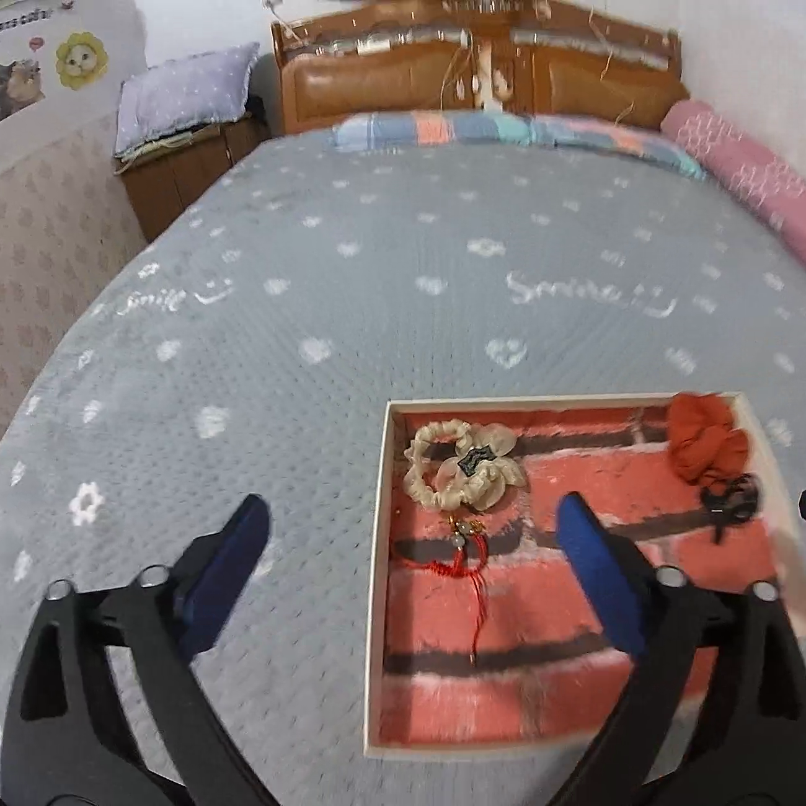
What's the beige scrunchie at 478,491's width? Roughly 2.9 inches.
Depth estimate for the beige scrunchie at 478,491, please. Roughly 9.6 inches.
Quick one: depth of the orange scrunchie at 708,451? Roughly 8.6 inches.
